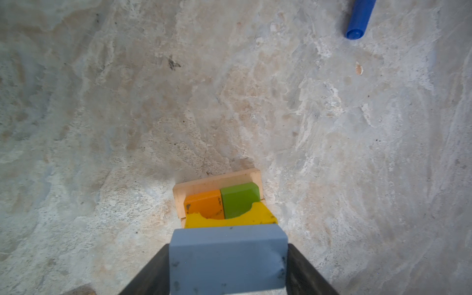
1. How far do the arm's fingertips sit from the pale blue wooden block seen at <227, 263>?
roughly 0.4 in
